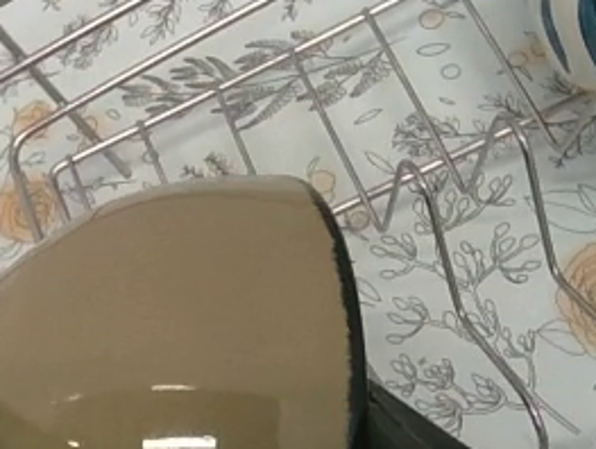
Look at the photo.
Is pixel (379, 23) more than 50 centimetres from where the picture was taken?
No
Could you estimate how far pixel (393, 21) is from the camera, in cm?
35.0 centimetres
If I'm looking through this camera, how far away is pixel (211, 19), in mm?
364 millimetres
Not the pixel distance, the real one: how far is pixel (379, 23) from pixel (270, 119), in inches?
2.1 inches
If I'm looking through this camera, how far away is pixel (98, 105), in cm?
36.3 centimetres
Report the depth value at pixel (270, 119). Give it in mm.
347 millimetres
